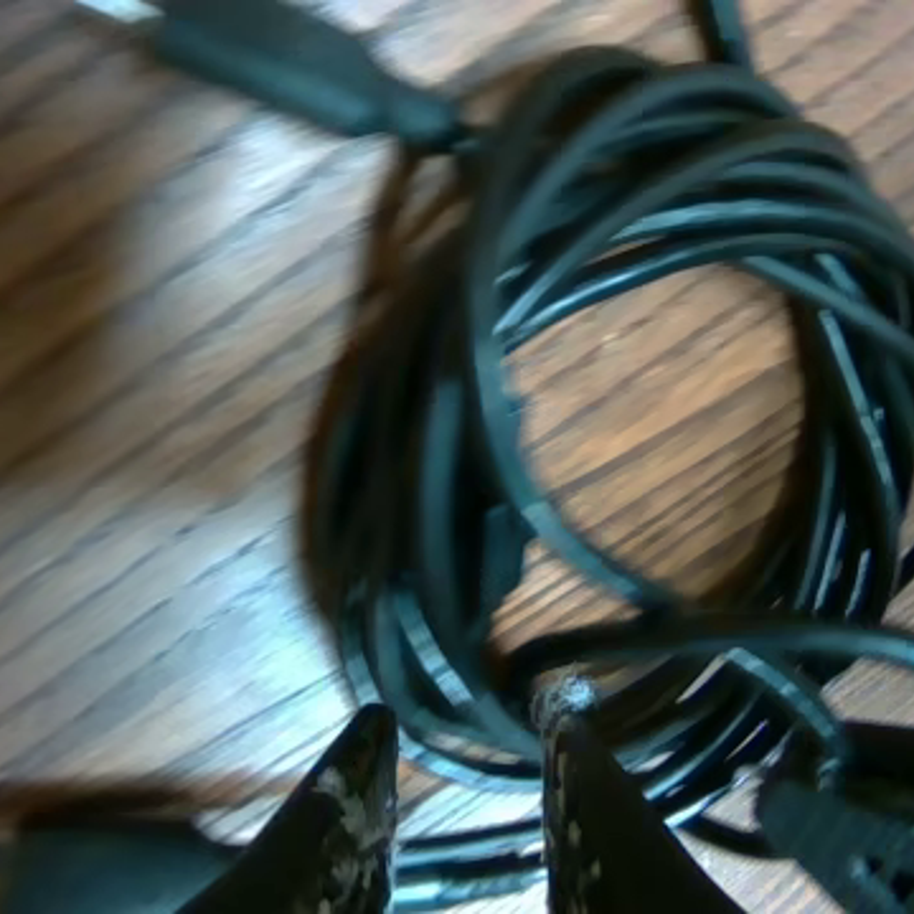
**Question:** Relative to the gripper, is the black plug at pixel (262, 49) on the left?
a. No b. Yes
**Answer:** b

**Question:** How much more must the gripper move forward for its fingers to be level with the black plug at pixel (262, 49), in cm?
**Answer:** 2.7 centimetres.

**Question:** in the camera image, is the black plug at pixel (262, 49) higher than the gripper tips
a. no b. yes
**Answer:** b

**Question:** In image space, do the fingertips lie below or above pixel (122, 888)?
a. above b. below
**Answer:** a

